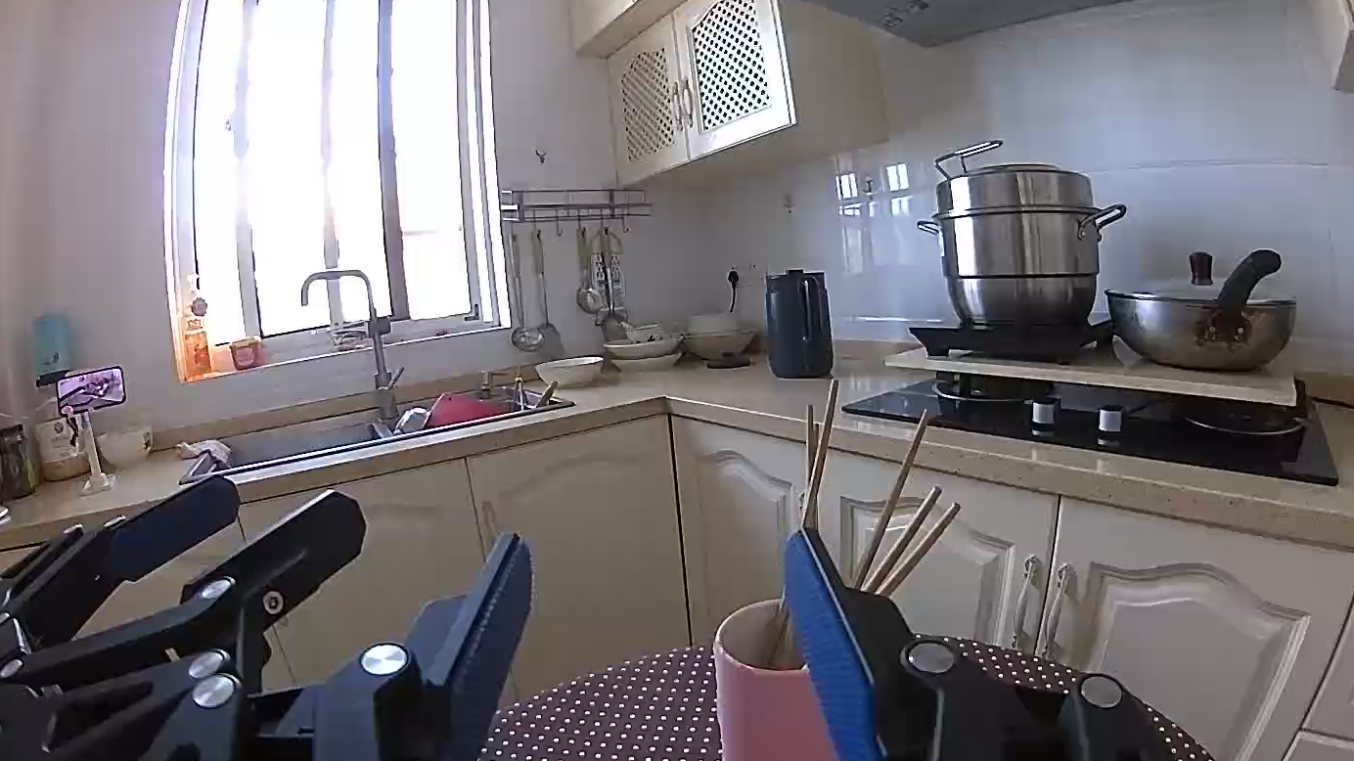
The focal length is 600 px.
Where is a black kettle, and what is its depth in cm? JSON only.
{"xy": [798, 296], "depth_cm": 132.6}
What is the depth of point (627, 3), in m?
1.41
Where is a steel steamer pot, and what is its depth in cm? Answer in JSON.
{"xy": [1021, 230], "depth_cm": 80.0}
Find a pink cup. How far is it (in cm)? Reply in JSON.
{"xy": [777, 746], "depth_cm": 31.2}
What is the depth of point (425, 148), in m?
1.63
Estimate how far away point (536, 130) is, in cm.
169.8
